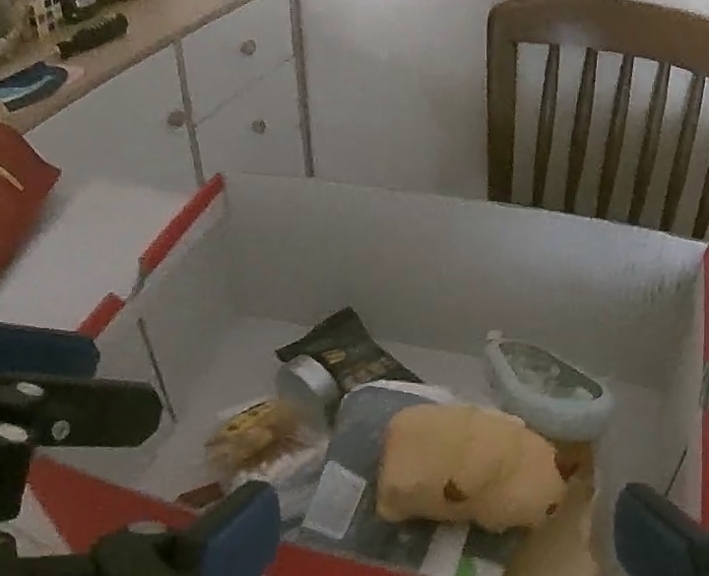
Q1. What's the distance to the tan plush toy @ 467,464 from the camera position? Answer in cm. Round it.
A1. about 25 cm

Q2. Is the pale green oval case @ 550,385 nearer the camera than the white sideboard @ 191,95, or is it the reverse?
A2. the pale green oval case

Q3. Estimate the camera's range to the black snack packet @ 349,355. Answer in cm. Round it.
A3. about 39 cm

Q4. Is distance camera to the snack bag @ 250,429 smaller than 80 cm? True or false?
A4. true

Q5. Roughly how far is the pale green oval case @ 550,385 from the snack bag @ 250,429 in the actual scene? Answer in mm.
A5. about 138 mm

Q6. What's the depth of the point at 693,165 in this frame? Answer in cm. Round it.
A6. about 96 cm

